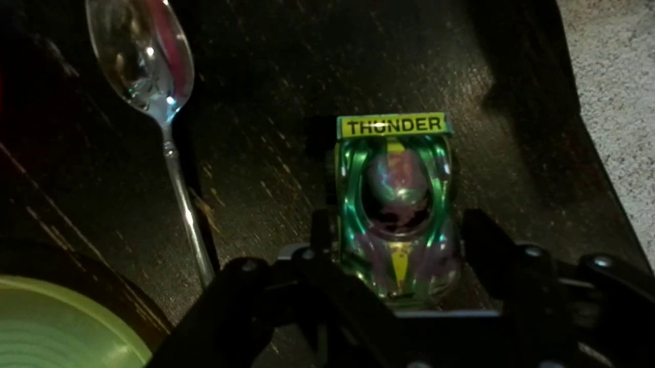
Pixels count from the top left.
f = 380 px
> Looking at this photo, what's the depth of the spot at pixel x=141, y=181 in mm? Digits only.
203
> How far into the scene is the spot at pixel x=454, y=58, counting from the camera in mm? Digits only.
194
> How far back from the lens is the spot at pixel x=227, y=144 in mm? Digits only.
200
